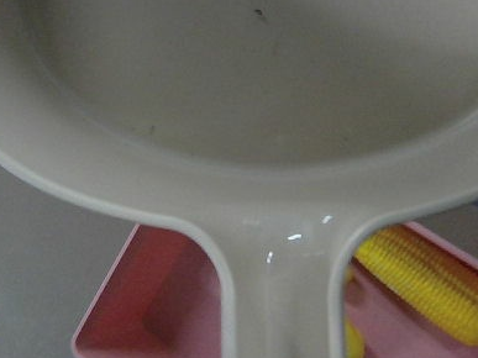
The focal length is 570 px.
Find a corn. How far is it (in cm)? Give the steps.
Position in the image: (447, 293)
Edges: (417, 310), (454, 258)
Span in the image = √((454 - 417)² + (310 - 258)²) = 64 px
True span ≈ 5.1 cm
Depth = focal length × true span / span in the image = 570 × 5.1 / 64 = 45.4 cm
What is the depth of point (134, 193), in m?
0.157
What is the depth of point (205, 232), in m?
0.143
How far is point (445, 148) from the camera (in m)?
0.175
